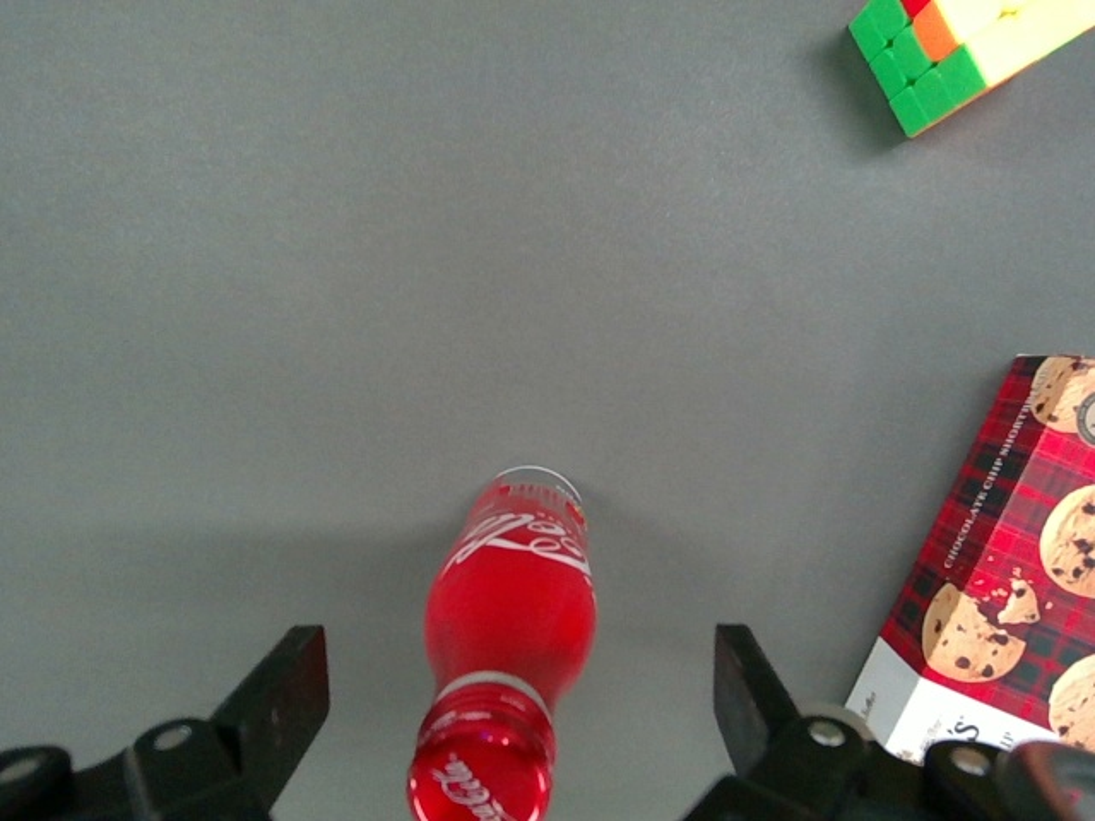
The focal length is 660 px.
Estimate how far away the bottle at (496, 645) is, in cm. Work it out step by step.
True size ≈ 4.4 cm
Opposite edges: (425, 638), (587, 655)
Apparent size = √((587 − 425)² + (655 − 638)²) = 163 px
Distance = focal length × true size ÷ apparent size = 660 × 4.4 ÷ 163 = 17.8 cm
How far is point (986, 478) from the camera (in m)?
0.28
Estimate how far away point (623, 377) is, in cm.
29.9
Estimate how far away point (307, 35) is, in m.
0.28
